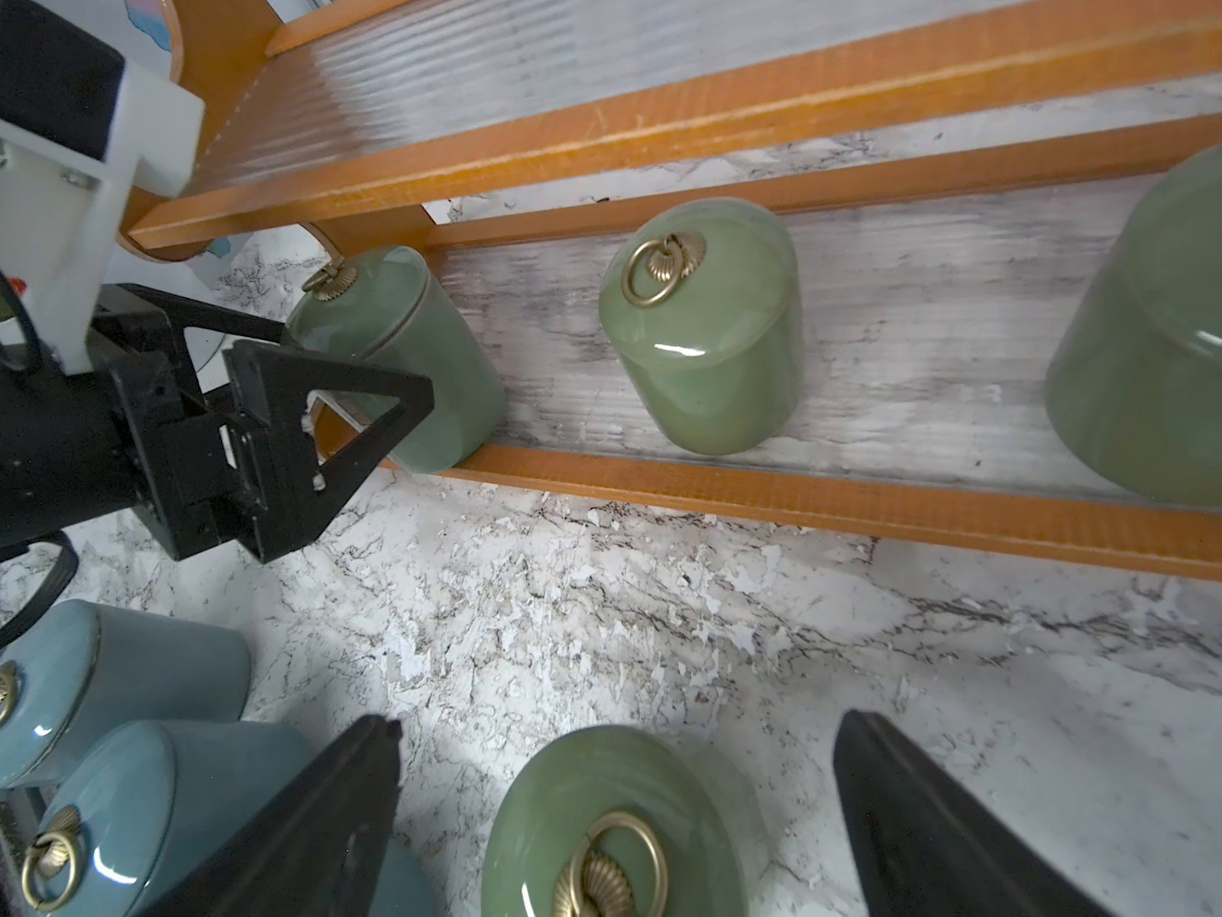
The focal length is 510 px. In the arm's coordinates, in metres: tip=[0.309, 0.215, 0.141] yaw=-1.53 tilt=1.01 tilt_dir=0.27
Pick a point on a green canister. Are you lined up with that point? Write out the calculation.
Green canister: at (613, 825)
Spot straight below the gripper: (722, 757)
Offset right in the picture ≈ -0.011 m
Offset up in the picture ≈ -0.015 m
Picture right, in the arm's axes = (cos(yaw), sin(yaw)) = (cos(-1.53), sin(-1.53)) = (0.041, -0.999)
Picture up, in the arm's axes = (-sin(yaw), cos(yaw)) = (0.999, 0.041)
Move = offset right × picture right + offset up × picture up = -0.011 × (0.041, -0.999) + (-0.015) × (0.999, 0.041) = (-0.015, 0.010) m
Goal = tip + move = (0.309, 0.215) + (-0.015, 0.010) = (0.294, 0.225) m
Distance to move = √((-0.015)² + 0.010²) = 0.018 m
Lined up (within 0.02 m)? 0.018 < 0.02, so yes
